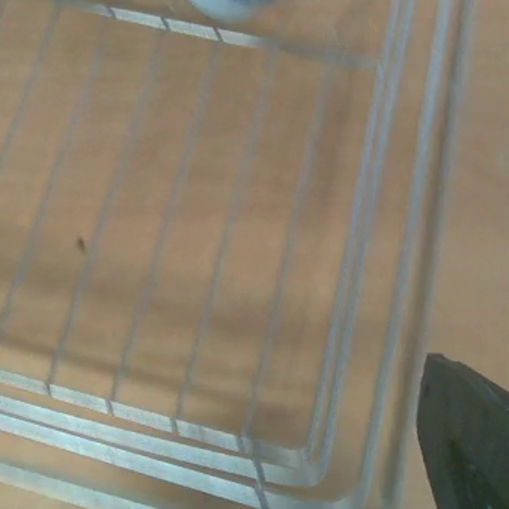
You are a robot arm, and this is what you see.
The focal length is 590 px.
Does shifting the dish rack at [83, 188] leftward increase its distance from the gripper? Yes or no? yes
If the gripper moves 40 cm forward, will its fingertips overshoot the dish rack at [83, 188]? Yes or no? yes
